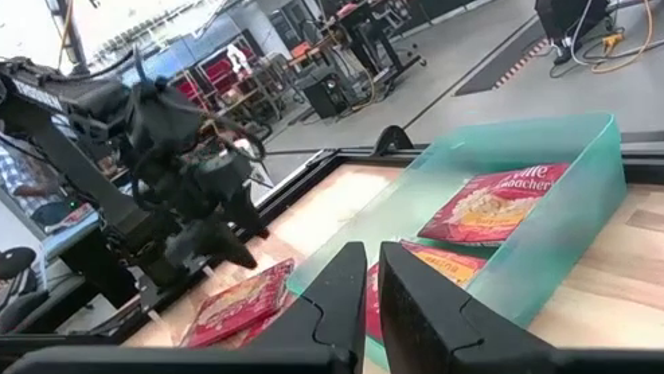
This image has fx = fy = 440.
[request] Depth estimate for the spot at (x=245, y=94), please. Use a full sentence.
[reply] The spot at (x=245, y=94) lies at roughly 5.31 meters from the camera.
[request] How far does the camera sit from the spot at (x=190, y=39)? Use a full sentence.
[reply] From where the picture was taken, the spot at (x=190, y=39) is about 4.94 meters away.
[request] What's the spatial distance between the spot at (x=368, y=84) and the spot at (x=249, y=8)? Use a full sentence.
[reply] distance from the spot at (x=368, y=84) to the spot at (x=249, y=8) is roughly 1.66 meters
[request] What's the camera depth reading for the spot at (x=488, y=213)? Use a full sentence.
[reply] In camera coordinates, the spot at (x=488, y=213) has a depth of 0.39 meters.
